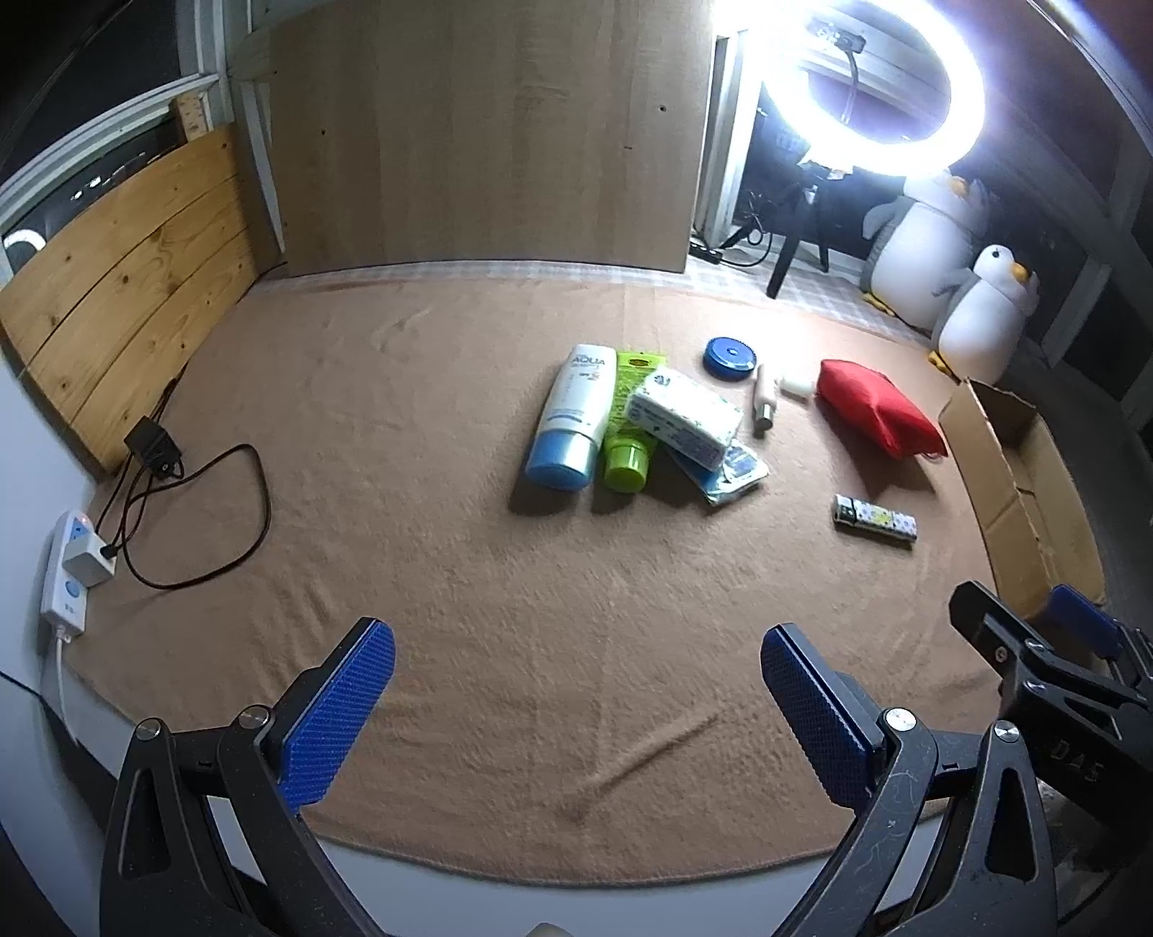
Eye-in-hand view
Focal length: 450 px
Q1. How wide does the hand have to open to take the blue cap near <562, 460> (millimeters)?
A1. 43 millimeters or so.

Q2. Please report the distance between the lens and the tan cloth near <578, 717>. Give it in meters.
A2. 0.221 meters, roughly.

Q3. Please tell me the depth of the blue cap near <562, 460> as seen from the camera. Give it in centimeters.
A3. Roughly 28.3 centimeters.

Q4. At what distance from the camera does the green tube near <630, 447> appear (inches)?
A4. It's roughly 11.6 inches from the lens.

